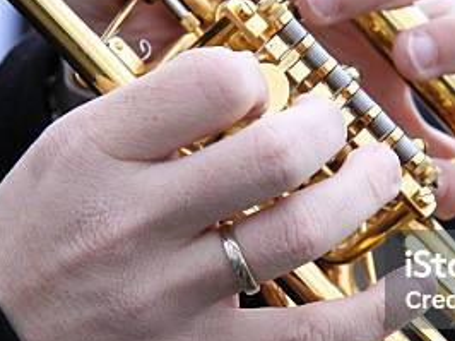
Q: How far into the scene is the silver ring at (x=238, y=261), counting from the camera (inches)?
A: 21.9 inches.
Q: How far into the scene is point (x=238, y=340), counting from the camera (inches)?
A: 22.4 inches.
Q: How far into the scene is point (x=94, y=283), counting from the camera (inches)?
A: 21.8 inches.
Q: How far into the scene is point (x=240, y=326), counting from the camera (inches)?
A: 22.4 inches.
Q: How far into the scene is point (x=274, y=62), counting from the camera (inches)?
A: 24.6 inches.
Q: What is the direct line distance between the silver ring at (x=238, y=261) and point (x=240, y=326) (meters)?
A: 0.023 meters.
